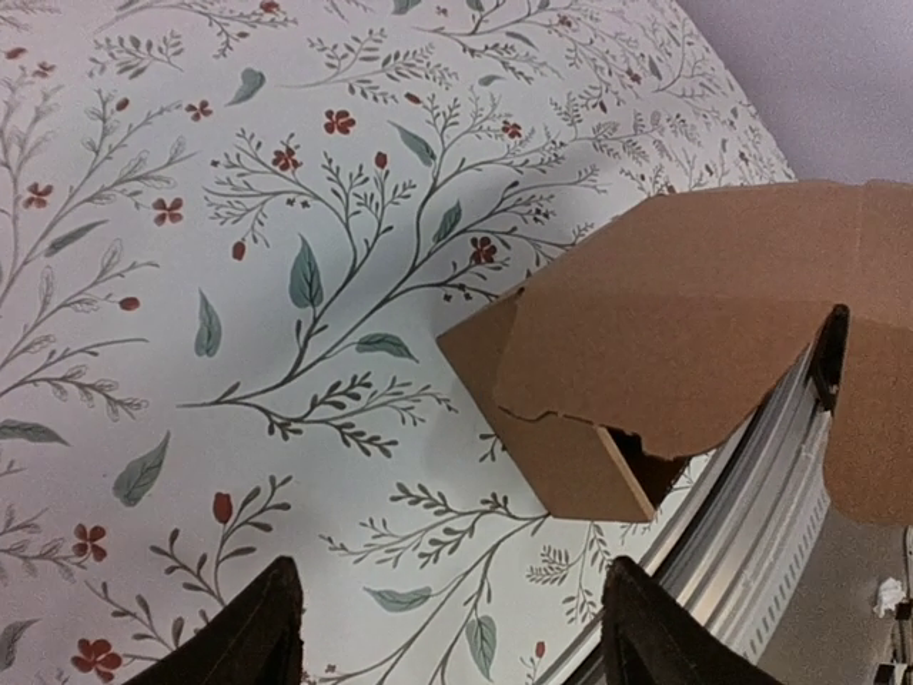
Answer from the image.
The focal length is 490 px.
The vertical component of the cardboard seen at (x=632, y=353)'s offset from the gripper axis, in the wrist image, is 0.034 m up.
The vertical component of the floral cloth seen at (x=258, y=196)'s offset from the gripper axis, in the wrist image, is 0.060 m up.
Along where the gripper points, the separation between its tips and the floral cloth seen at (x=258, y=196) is 0.138 m.
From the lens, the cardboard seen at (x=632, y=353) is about 0.115 m away.
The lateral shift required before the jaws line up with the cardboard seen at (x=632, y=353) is 0.044 m to the right.
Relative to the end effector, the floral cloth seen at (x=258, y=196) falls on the left.
